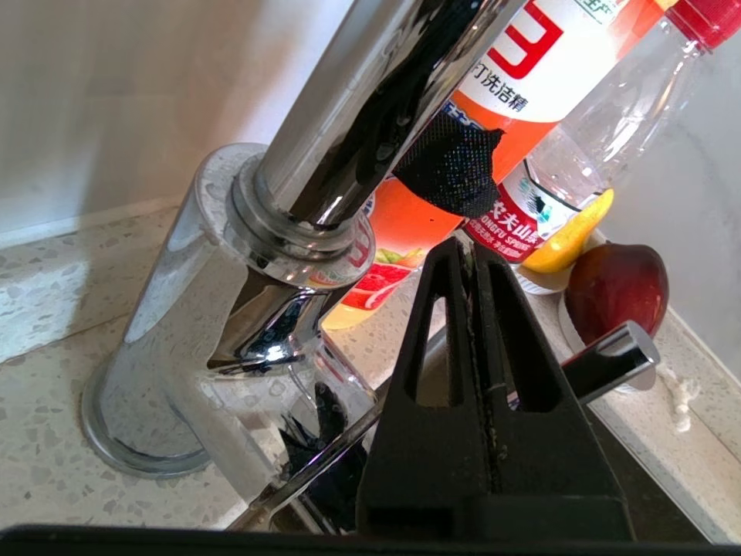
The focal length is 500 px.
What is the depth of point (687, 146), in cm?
38.5
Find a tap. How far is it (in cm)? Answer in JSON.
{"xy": [226, 379], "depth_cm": 12.1}
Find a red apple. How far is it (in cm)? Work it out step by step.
Pixel: (617, 283)
Opposite edges: (565, 297), (667, 285)
Size in the image = √((667 - 565)² + (297 - 285)²) = 103 px
True size ≈ 7.3 cm
Depth = focal length · true size / size in the image = 500 · 7.3 / 103 = 35.4 cm
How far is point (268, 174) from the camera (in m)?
0.106
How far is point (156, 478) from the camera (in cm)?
15.9
